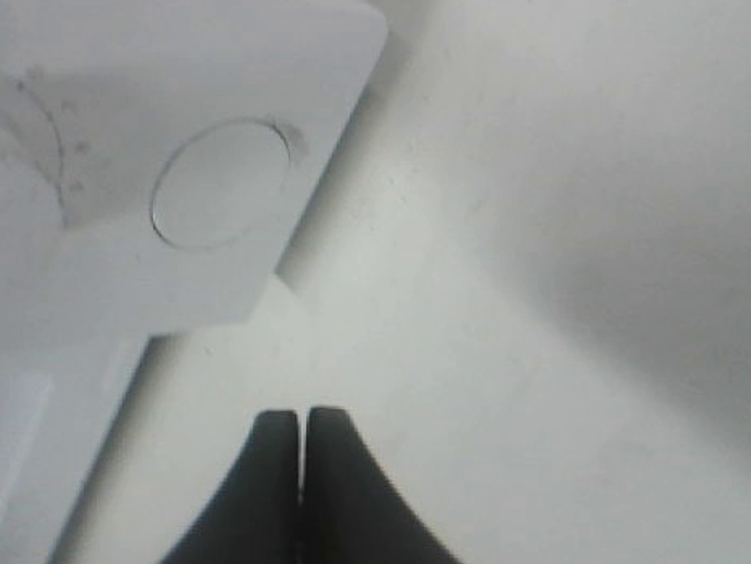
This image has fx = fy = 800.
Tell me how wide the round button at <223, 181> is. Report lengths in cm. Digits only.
3.4
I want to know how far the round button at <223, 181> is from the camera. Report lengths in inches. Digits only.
6.9
